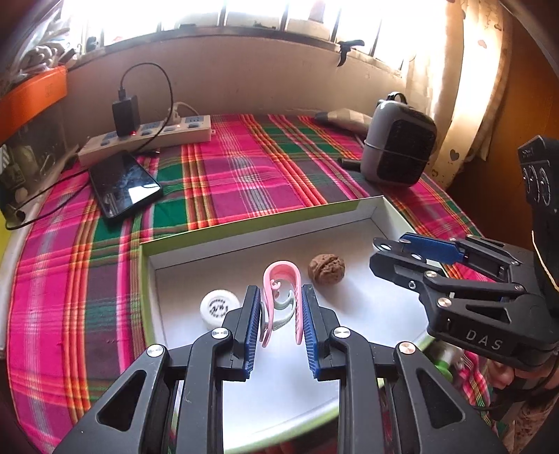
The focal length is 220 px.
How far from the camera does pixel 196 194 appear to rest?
0.736 feet

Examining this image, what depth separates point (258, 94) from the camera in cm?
42.5

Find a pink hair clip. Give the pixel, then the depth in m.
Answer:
(281, 297), 0.118 m

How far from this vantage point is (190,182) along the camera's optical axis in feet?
0.775

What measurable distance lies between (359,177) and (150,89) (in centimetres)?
45.8

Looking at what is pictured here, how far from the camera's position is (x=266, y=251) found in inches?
7.41

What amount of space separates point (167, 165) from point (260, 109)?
0.307 meters

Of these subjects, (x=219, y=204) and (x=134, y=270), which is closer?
(x=134, y=270)

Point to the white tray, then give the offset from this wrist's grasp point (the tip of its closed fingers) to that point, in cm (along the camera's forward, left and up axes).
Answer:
(349, 314), offset (3.0, -5.7, -2.8)

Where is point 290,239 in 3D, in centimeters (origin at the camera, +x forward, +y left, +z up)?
(20.2, -1.0, -0.1)

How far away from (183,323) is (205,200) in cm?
13.2

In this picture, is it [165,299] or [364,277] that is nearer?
[165,299]

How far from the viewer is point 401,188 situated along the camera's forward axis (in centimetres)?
31.5

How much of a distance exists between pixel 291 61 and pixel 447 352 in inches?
23.00

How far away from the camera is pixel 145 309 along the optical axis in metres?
0.106

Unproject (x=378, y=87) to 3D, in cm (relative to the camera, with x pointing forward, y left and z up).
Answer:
(48.6, -29.9, 45.5)

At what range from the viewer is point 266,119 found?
16.61 inches

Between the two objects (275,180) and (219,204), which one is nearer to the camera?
(219,204)

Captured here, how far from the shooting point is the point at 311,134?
39.8 centimetres
